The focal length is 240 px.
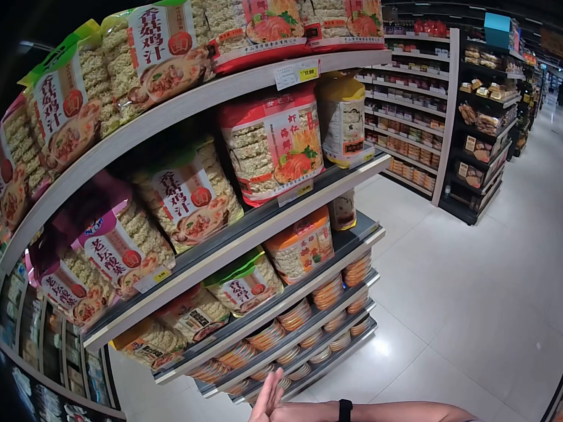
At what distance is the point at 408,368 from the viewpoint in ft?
3.74

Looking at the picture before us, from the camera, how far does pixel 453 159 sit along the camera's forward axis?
1.69 meters

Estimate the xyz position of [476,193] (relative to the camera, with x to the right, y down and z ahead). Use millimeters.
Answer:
(1739, -180, 1594)

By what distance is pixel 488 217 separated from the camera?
1724 mm

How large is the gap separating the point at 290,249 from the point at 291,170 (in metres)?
0.23

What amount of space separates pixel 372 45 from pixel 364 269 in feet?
2.74

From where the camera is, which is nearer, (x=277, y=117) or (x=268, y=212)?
(x=277, y=117)

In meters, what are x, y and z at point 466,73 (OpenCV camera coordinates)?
(1.333, -1.111, 1.165)

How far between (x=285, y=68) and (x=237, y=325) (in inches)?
26.30

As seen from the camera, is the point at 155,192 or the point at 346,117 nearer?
the point at 155,192

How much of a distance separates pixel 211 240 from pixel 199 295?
0.594 ft

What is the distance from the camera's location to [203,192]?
0.46 metres

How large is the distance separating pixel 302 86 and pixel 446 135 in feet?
6.10

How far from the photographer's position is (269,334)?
0.80m

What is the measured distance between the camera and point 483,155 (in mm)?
1358

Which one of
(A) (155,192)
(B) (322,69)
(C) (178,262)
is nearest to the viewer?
(B) (322,69)

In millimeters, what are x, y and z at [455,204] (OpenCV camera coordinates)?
(1731, -81, 1918)

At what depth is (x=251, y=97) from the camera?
1.261 ft

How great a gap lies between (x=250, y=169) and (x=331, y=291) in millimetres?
633

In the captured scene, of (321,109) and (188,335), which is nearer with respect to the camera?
(321,109)

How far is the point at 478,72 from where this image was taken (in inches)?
44.68

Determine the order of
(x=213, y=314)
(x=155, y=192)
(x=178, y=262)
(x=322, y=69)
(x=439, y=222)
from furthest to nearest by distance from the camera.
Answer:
(x=439, y=222) → (x=213, y=314) → (x=178, y=262) → (x=155, y=192) → (x=322, y=69)

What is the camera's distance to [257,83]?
346 mm
